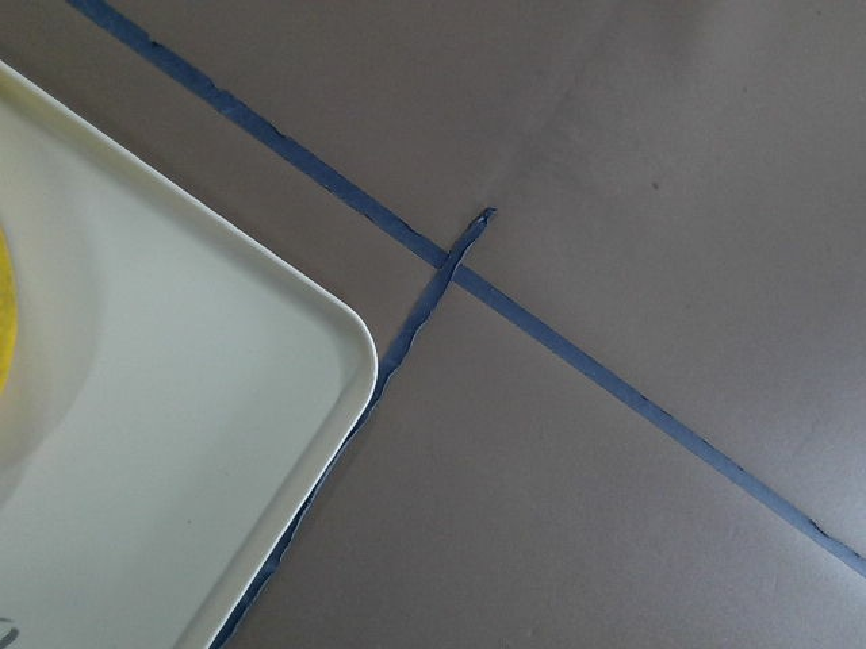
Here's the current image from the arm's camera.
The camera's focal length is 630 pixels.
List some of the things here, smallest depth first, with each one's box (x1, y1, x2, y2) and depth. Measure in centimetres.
1. yellow round object: [0, 230, 18, 392]; 25.0 cm
2. white plastic tray: [0, 62, 376, 649]; 27.1 cm
3. blue tape strip: [68, 0, 445, 268]; 27.2 cm
4. blue tape strip: [211, 208, 495, 649]; 31.4 cm

